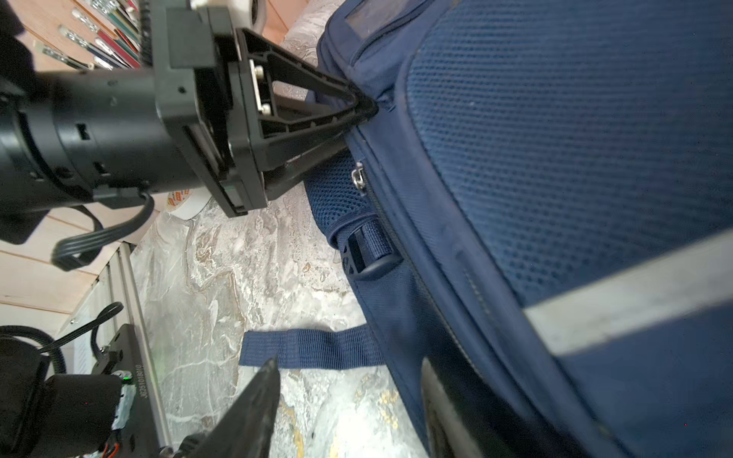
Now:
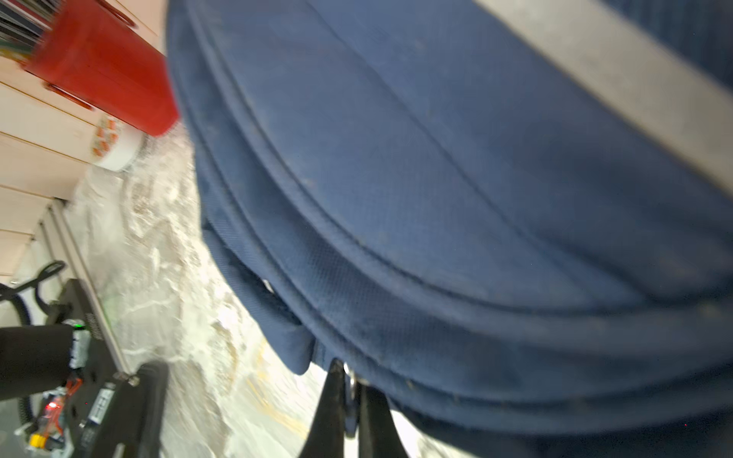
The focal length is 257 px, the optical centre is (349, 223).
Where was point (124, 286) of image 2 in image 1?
[177, 338]
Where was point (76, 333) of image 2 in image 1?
[123, 388]
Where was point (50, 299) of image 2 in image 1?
[103, 344]
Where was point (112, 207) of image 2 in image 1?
[176, 254]
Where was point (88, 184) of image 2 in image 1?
[156, 230]
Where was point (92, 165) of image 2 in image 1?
[163, 213]
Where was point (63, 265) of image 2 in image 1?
[120, 306]
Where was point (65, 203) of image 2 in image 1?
[133, 247]
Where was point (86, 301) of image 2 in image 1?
[137, 350]
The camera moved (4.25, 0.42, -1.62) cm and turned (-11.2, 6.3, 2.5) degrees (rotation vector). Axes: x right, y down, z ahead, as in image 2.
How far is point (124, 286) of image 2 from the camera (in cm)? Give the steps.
Match in image 1: (177, 338)
Lens distortion: small
Corrected for the turn = (177, 338) rotated by (11.2, -6.3, -2.5) degrees = (151, 296)
Disparity in x = 151 - 124 = 27 px
Pixels from centre = 151 - 349 = -198 px
Depth = (focal length * move right - pixels from centre * move ahead) / disparity = (257 * 4.25 - (-198) * (-1.62)) / 27 = (1092.25 - 320.76) / 27 = 771.49 / 27 = 28.6 cm
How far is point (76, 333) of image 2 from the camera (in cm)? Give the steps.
Match in image 1: (123, 388)
Lens distortion: small, but non-square pixels can throw off triangulation
Estimated depth ~ 27.0 cm
